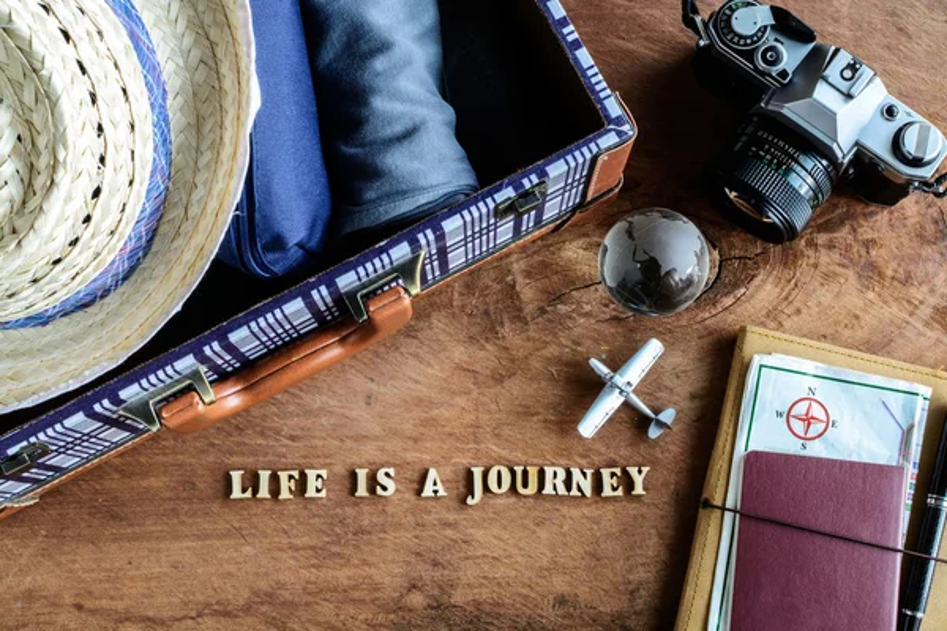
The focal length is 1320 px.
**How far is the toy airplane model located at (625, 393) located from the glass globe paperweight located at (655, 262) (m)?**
about 0.072 m

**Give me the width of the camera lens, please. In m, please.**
about 0.061 m

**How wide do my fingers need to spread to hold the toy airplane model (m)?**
about 0.061 m

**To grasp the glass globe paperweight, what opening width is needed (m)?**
about 0.060 m

